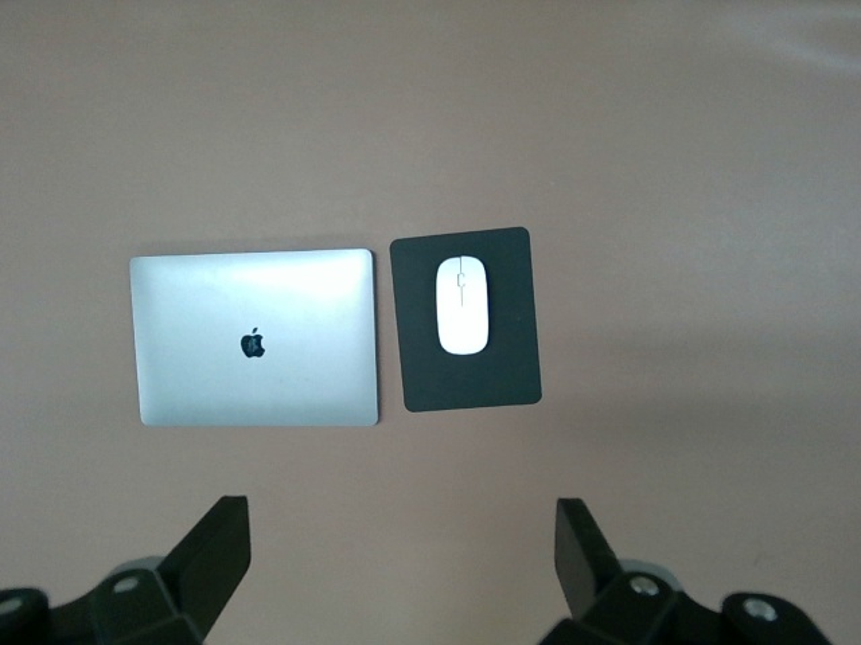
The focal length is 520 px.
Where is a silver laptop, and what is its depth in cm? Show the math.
Position in the image: (252, 339)
Endpoints: (134, 345), (375, 336)
Apparent size = √((375 − 134)² + (345 − 336)²) = 241 px
True size ≈ 30.5 cm
Distance from the camera = focal length × true size / apparent size = 520 × 30.5 / 241 = 65.8 cm
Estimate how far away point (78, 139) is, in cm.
63.7
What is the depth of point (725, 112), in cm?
57.8
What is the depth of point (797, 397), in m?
0.594
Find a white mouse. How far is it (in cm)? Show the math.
Position in the image: (462, 278)
Endpoints: (462, 257), (462, 354)
Apparent size = 354 − 257 = 97 px
True size ≈ 11.2 cm
Distance from the camera = focal length × true size / apparent size = 520 × 11.2 / 97 = 60.0 cm
